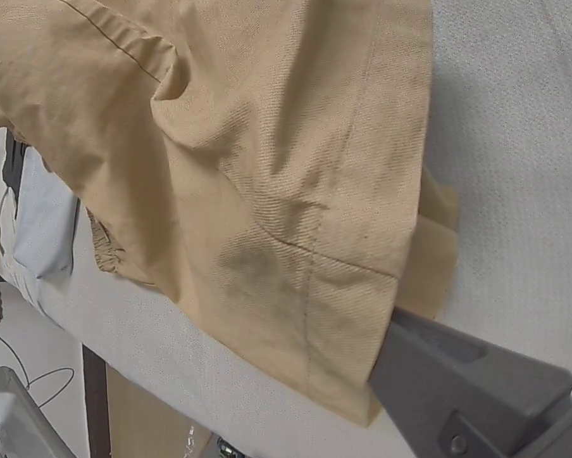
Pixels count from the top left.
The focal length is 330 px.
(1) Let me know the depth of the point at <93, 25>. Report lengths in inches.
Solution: 5.1in.
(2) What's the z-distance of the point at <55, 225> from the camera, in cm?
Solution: 35.5cm.
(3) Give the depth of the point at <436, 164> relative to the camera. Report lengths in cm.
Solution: 15.5cm.
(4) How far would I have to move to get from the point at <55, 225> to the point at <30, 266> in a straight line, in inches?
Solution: 3.1in.
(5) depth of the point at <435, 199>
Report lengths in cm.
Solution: 13.6cm.
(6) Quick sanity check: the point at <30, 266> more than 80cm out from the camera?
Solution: Nope.
